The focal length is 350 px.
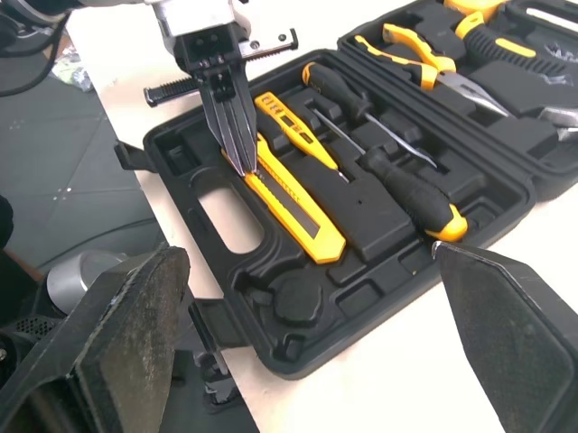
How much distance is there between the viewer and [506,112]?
0.251 meters

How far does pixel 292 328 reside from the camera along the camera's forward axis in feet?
0.652

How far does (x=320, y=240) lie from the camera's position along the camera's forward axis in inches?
8.69

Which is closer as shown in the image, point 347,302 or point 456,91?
point 347,302

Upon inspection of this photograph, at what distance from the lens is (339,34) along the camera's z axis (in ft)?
1.288

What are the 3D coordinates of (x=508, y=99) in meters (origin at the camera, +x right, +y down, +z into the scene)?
(0.161, -0.085, 0.255)

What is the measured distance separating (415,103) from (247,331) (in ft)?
0.676

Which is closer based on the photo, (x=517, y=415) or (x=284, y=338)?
(x=517, y=415)

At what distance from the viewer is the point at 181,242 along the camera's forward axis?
10.17 inches

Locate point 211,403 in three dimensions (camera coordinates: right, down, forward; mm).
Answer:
(-189, 463, 870)

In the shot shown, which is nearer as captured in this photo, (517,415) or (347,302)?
(517,415)

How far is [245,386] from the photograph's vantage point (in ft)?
0.639

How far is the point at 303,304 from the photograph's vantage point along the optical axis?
201mm

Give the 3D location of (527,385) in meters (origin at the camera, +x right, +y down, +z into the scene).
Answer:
(0.044, 0.031, 0.063)

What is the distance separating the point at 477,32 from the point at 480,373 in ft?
1.046

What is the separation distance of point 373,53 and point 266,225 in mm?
189

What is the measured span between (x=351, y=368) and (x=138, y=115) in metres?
0.314

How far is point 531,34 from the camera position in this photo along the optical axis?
293 mm

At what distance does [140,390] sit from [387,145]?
0.235m

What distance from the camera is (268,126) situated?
0.957 feet

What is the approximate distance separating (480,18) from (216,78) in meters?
0.245

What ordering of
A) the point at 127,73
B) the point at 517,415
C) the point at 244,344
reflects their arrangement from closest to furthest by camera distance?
the point at 517,415
the point at 244,344
the point at 127,73

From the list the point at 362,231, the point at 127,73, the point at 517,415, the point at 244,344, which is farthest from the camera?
the point at 127,73
